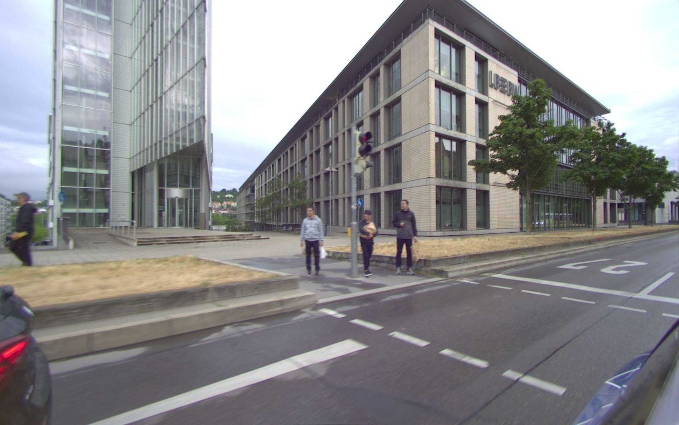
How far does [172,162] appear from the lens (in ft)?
113

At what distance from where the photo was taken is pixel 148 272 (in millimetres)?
6460

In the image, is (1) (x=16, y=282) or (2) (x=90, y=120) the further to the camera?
(2) (x=90, y=120)

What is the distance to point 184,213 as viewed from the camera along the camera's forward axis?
114 ft

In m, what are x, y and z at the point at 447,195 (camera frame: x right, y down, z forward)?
(9.95, -1.10, 30.96)

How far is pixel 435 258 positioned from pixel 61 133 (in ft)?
121

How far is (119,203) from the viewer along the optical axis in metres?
38.6

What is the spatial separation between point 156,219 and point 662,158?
55.1 metres

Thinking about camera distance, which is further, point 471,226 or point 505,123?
point 471,226

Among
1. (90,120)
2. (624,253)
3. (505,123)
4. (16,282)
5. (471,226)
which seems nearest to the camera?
(16,282)

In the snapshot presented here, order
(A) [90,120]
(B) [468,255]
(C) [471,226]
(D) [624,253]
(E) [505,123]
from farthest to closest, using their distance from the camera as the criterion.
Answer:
(A) [90,120] → (C) [471,226] → (E) [505,123] → (D) [624,253] → (B) [468,255]

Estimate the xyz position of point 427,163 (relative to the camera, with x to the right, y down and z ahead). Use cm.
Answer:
(650, -305, 2463)

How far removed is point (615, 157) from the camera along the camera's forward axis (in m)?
31.9

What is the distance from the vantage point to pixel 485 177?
30454mm

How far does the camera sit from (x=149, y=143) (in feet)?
107

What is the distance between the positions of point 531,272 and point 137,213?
130ft

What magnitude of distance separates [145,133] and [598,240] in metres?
36.4

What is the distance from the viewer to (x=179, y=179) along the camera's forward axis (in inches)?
1346

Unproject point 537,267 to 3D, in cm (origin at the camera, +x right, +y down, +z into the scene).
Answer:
(589, 166, 1020)

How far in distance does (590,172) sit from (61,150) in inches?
1861

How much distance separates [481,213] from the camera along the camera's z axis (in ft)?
99.4

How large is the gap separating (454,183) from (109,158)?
32034 millimetres

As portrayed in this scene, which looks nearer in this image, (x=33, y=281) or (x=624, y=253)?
(x=33, y=281)
